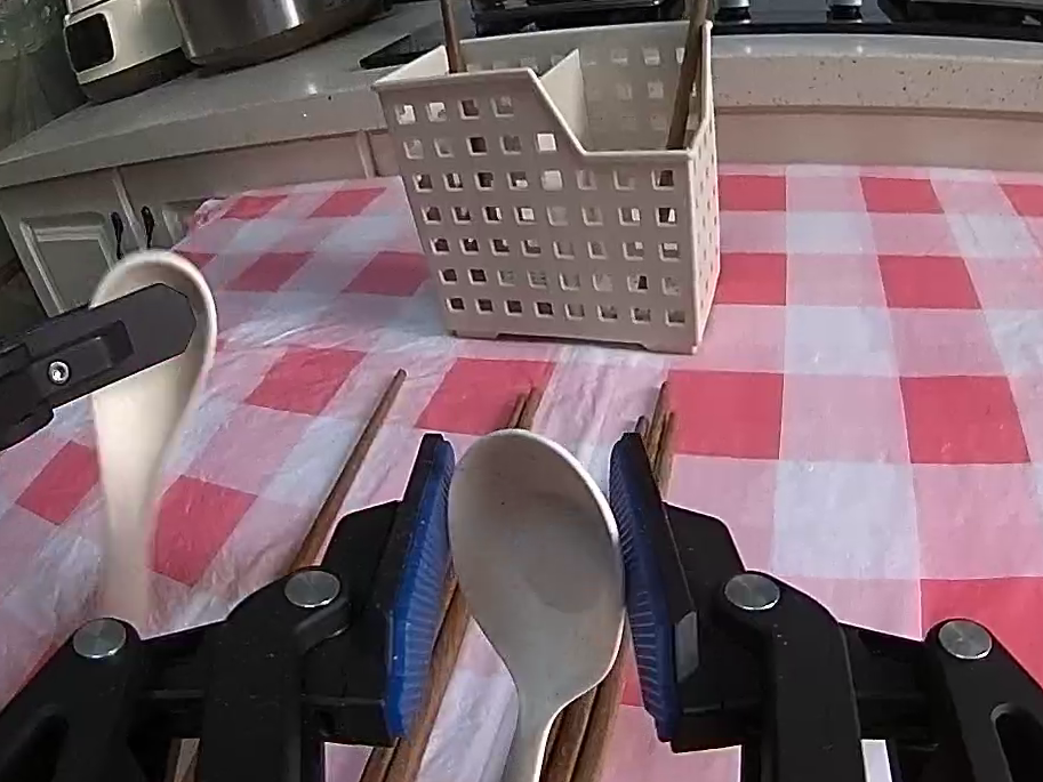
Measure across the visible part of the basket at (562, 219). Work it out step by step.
Actual size ≈ 16.3 cm
Opposite edges: (540, 32), (558, 338)
Size in pixels = √((558 − 540)² + (338 − 32)²) = 307 px
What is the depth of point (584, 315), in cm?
35.0
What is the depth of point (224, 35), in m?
0.826
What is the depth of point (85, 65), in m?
0.927
